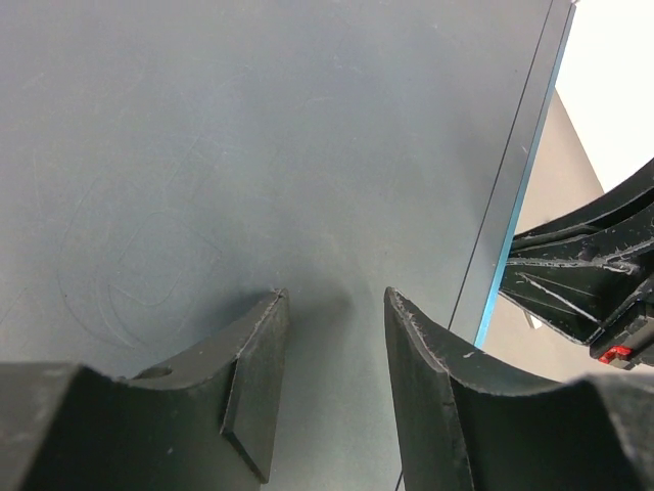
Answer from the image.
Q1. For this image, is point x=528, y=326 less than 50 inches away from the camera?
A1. yes

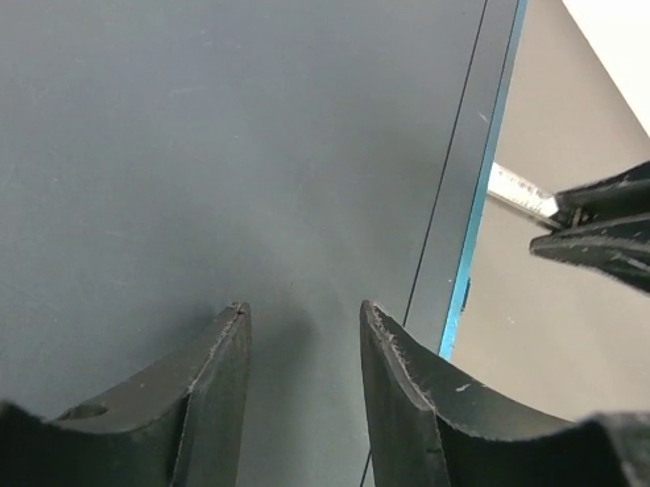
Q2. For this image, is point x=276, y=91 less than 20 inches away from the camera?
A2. yes

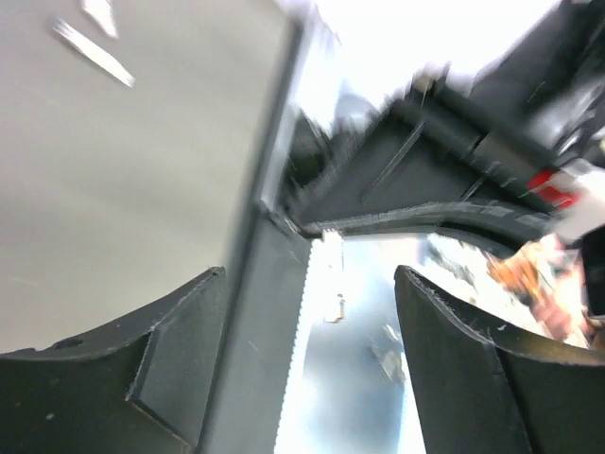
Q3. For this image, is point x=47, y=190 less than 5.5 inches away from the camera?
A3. no

